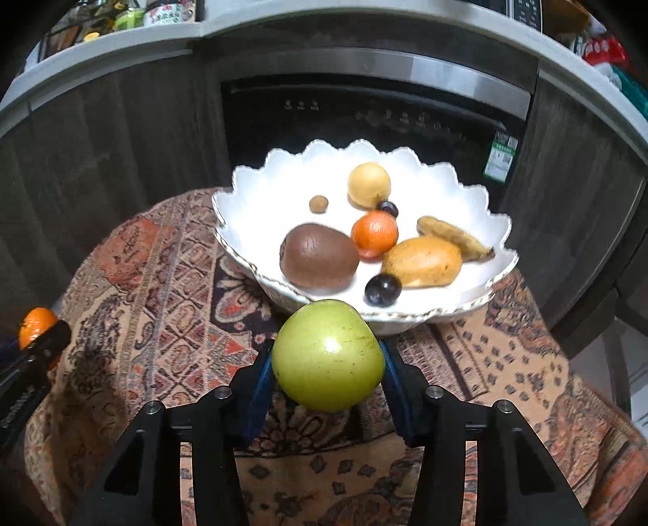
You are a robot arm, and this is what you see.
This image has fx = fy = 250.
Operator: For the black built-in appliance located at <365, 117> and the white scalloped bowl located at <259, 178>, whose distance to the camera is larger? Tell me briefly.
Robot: The black built-in appliance sits farther back.
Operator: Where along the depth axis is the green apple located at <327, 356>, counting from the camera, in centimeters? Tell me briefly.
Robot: Around 8.6 centimetres.
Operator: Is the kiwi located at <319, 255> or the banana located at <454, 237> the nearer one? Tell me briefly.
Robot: The kiwi is closest.
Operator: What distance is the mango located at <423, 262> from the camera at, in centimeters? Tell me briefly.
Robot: Somewhere near 19.7 centimetres.
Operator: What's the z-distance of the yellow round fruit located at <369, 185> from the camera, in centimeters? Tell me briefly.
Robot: Roughly 26.9 centimetres.
